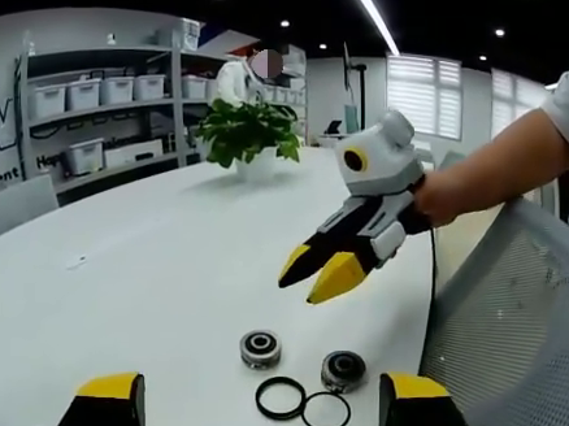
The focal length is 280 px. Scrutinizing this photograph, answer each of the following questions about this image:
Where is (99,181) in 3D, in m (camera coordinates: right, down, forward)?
(-1.705, -0.357, 2.144)

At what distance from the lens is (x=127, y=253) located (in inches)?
18.63

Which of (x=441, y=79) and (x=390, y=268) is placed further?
(x=441, y=79)

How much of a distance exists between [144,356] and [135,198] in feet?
2.463

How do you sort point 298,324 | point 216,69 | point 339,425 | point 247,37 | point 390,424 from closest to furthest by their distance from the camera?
point 390,424
point 339,425
point 298,324
point 216,69
point 247,37

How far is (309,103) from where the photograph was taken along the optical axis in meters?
5.106

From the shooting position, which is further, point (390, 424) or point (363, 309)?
point (363, 309)

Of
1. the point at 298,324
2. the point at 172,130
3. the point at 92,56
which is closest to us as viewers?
the point at 298,324

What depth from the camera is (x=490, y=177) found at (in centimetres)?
25.6

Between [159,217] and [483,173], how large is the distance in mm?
687

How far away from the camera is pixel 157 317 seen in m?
0.308

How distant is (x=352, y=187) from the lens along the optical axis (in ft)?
0.943

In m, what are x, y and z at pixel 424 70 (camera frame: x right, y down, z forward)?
(2.768, -2.942, 4.485)

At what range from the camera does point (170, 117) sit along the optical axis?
2.729 metres

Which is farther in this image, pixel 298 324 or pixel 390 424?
pixel 298 324

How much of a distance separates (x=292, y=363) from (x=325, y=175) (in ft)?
2.967

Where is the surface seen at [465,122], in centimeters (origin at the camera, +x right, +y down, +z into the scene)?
(349.3, -188.3, 432.2)

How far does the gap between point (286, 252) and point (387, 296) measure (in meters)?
0.193

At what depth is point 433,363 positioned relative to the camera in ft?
0.842

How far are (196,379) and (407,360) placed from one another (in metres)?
0.222

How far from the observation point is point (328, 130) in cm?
219.2

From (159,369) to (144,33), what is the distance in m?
3.215

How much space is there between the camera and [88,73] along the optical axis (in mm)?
1856
